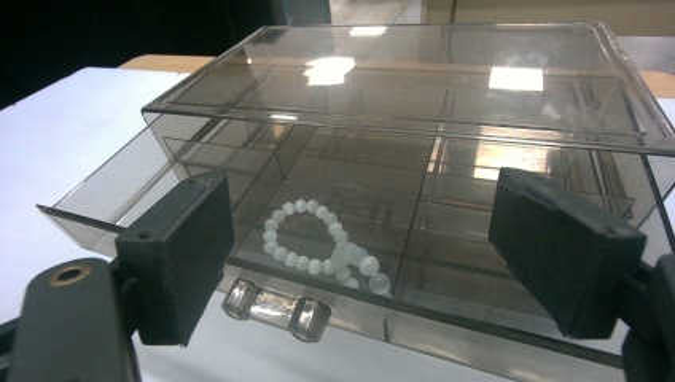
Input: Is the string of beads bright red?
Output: No, the beads are a pale whitish colour.
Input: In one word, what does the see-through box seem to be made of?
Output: Plastic
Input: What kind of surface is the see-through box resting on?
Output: A white tabletop
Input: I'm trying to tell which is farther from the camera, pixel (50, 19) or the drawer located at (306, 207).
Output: Pixel (50, 19).
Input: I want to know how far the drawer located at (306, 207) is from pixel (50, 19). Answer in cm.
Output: About 140.5 cm.
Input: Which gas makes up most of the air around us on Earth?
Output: Nitrogen
